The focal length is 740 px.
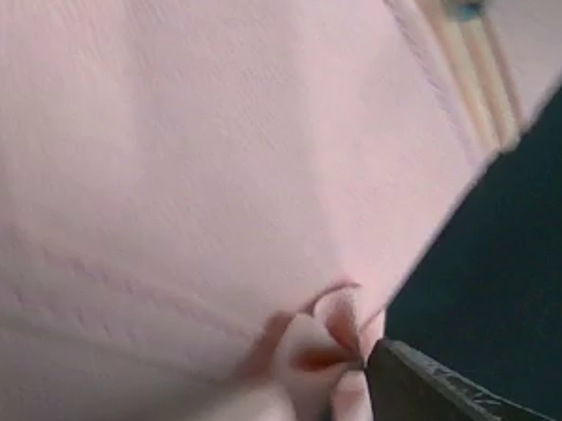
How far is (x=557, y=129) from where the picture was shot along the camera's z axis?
277 mm

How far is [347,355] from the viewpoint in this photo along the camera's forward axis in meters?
0.153

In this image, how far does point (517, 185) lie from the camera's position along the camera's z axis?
27.9cm

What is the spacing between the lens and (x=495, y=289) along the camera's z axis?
0.904 feet

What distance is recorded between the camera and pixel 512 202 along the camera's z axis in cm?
27.9

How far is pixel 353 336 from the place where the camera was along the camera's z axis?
0.500 feet

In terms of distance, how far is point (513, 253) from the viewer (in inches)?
10.82

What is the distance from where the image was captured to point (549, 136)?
27.8 cm

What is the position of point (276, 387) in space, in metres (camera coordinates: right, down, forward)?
(-0.001, 0.035, 0.145)

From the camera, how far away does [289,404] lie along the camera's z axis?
0.480ft
